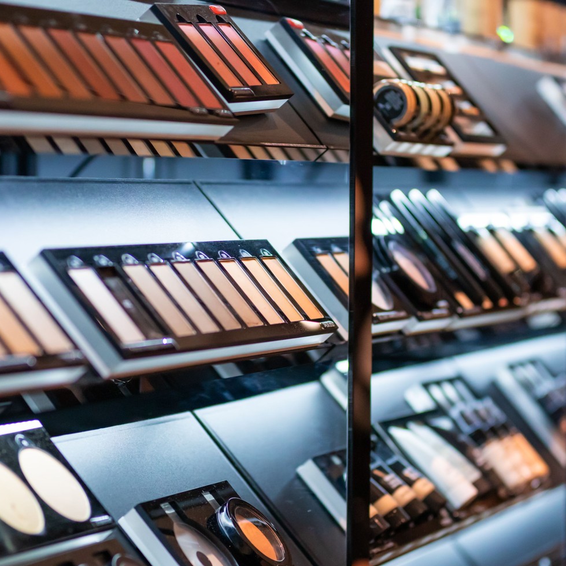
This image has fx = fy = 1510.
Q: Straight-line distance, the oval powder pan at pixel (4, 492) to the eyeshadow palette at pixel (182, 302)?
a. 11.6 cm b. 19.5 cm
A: b
